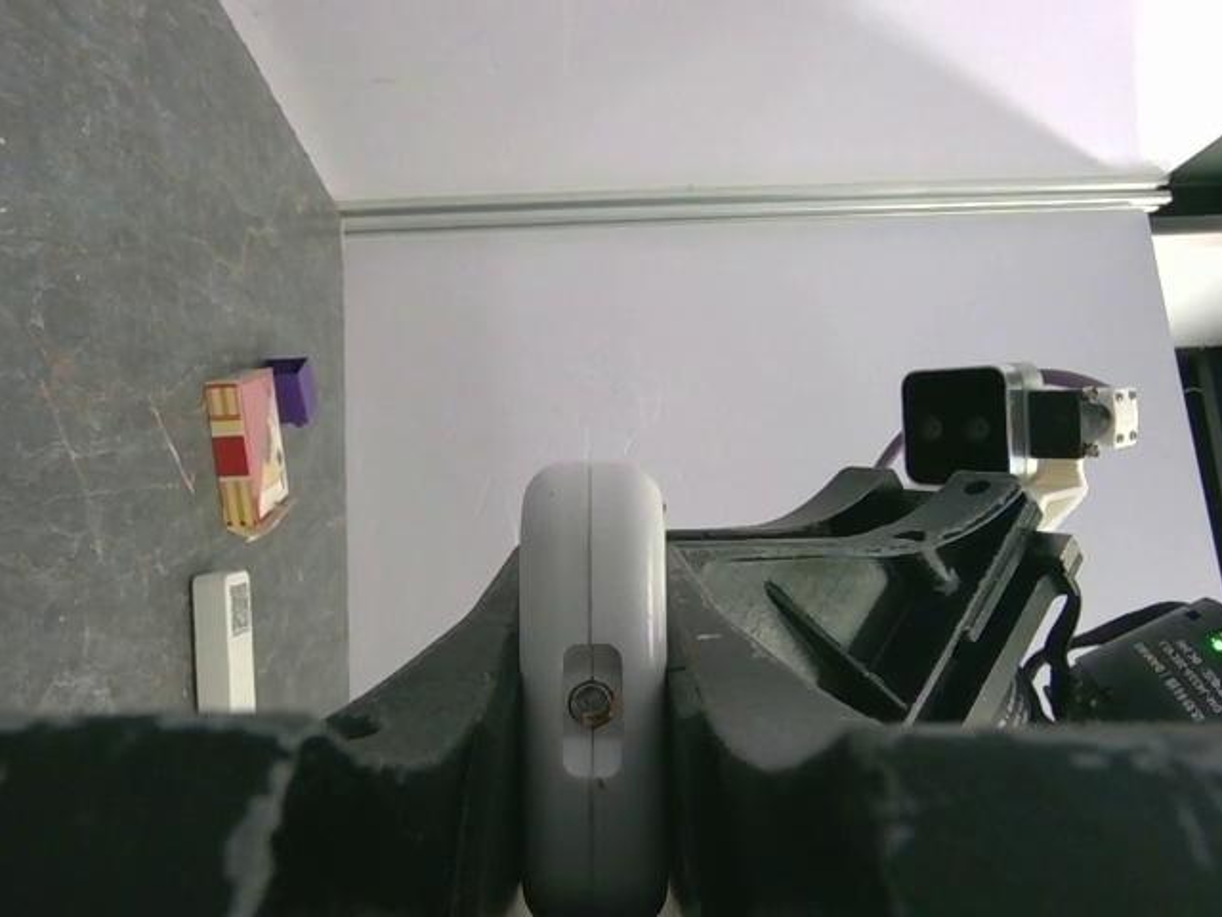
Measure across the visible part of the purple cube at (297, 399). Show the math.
Actual size ≈ 4.8 cm
Endpoints: (286, 358), (305, 425)
Size in pixels = sqrt((305 - 286)^2 + (425 - 358)^2) = 70 px
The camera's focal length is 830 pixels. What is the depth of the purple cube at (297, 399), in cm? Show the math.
Depth = focal length * actual size / size in pixels = 830 * 4.8 / 70 = 56.9 cm
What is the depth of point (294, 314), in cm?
67.8
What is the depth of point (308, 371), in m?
0.59
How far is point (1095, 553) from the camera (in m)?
0.89
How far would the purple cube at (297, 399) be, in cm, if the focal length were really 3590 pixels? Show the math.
Depth = focal length * actual size / size in pixels = 3590 * 4.8 / 70 = 246.2 cm
